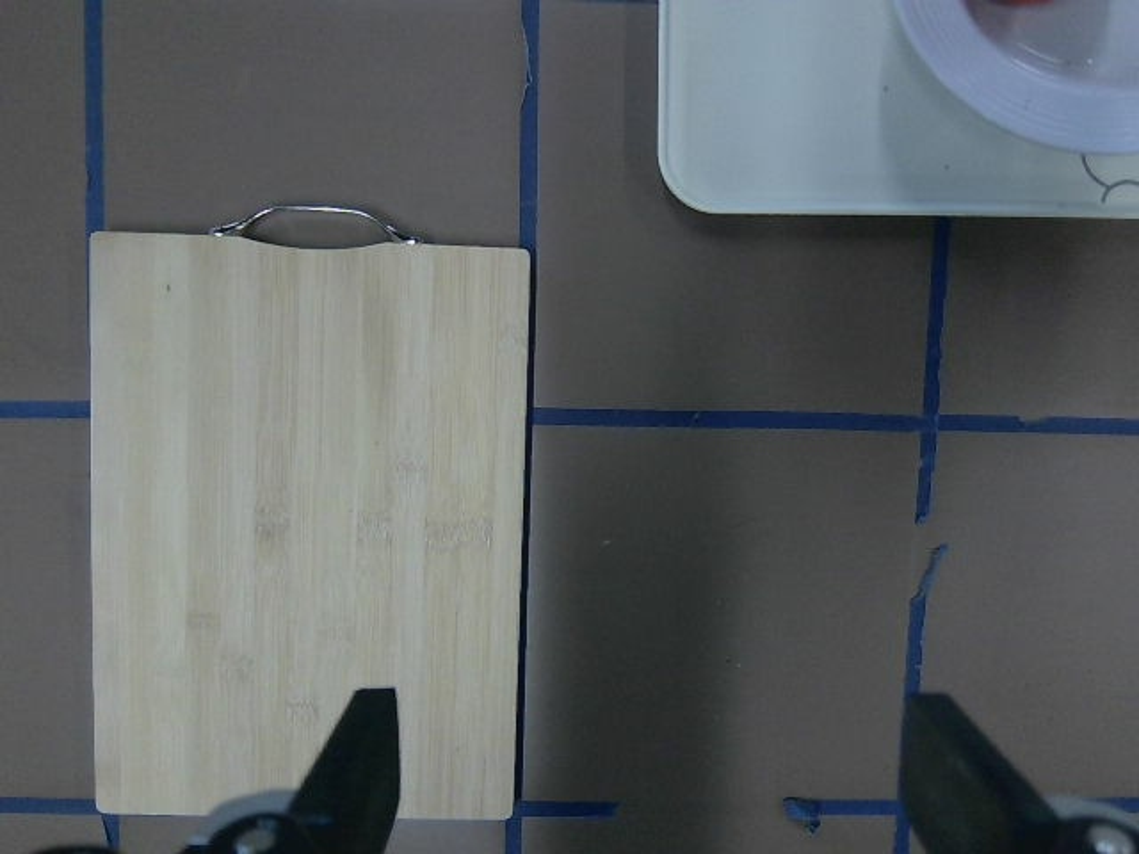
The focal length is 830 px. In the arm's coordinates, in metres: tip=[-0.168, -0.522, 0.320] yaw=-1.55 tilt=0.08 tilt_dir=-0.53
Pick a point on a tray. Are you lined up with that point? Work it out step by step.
Tray: at (783, 105)
Where the gripper would land: (577, 503)
Error right in the picture ~ 0.122 m
Error up in the picture ~ 0.227 m
Picture right, in the arm's axes = (cos(yaw), sin(yaw)) = (cos(-1.55), sin(-1.55)) = (0.021, -1.000)
Picture up, in the arm's axes = (-sin(yaw), cos(yaw)) = (1.000, 0.021)
Move = error right * picture right + error up * picture up = 0.122 * (0.021, -1.000) + 0.227 * (1.000, 0.021) = (0.230, -0.117) m
New position = tip + move = (-0.168, -0.522) + (0.230, -0.117) = (0.062, -0.639) m
Distance to move = sqrt(0.230**2 + (-0.117)**2) = 0.258 m
Lined up (within 0.02 m)? 0.258 >= 0.02, so no
